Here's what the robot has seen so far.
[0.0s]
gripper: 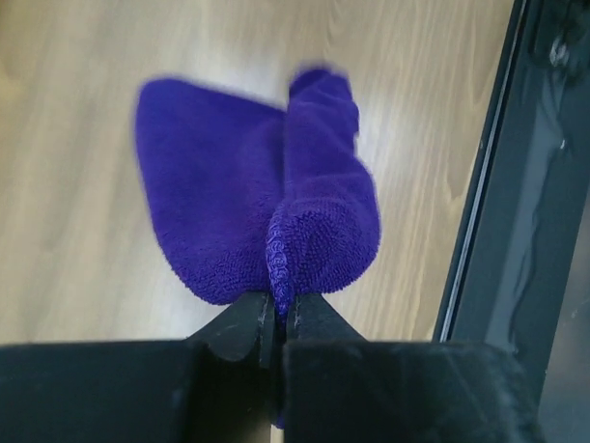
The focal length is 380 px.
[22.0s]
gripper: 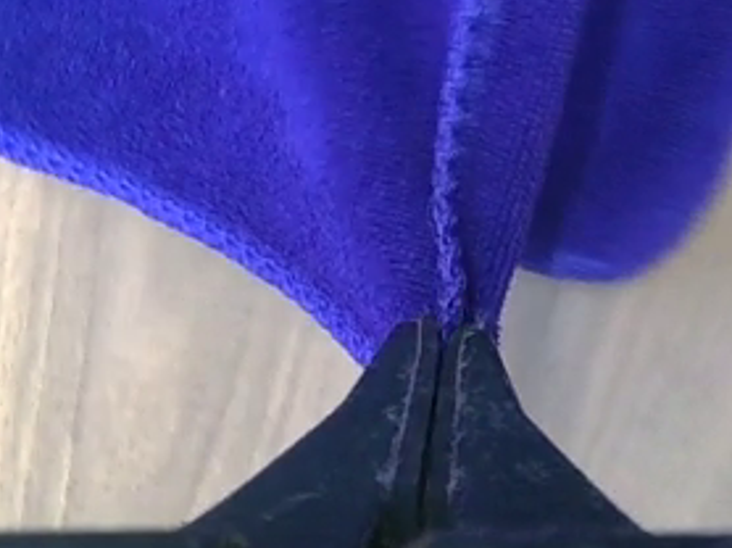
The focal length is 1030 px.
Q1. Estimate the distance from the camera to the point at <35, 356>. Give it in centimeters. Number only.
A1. 24.0

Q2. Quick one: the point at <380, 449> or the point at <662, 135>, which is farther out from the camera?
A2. point at <662, 135>

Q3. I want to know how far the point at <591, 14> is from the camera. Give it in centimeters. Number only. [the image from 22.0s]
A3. 15.0

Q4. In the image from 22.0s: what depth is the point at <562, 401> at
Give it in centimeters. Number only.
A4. 19.1

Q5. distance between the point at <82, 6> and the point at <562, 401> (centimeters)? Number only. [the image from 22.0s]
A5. 11.0

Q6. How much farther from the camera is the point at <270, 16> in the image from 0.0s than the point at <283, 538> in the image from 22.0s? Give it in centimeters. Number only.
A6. 30.1

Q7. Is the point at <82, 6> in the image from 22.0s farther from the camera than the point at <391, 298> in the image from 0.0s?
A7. No.

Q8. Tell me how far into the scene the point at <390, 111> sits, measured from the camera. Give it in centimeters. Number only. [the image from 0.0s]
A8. 39.5

